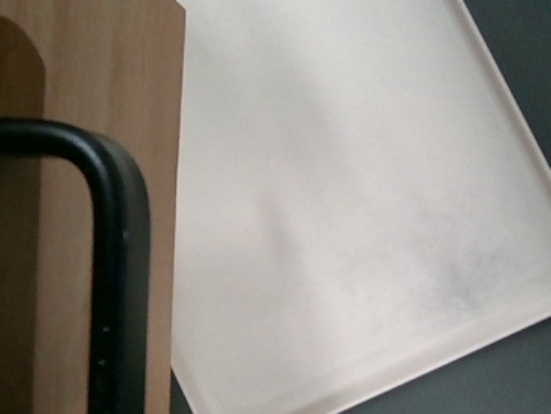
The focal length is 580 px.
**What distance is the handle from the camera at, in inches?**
4.4 in

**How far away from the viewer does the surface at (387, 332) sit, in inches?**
13.9 in

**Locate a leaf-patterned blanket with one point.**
not in view

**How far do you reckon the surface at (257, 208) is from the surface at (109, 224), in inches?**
10.4 in

